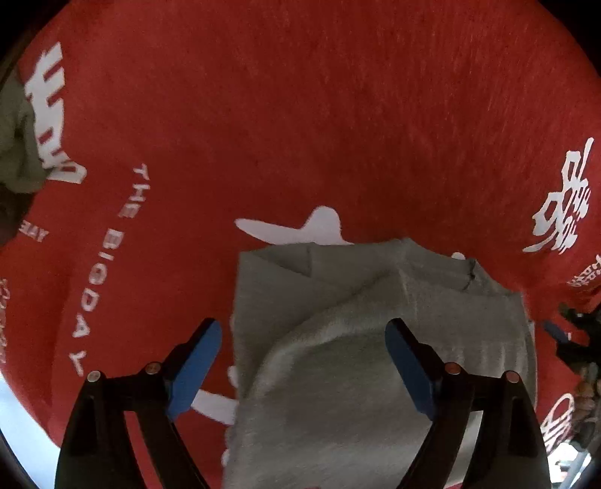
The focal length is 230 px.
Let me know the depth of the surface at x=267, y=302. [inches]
7.8 in

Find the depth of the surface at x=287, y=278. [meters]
0.209 m

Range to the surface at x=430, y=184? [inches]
7.5 in

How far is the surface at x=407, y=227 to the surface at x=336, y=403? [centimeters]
19.6 cm

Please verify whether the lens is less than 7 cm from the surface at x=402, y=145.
nope

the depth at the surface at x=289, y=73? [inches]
5.5 in

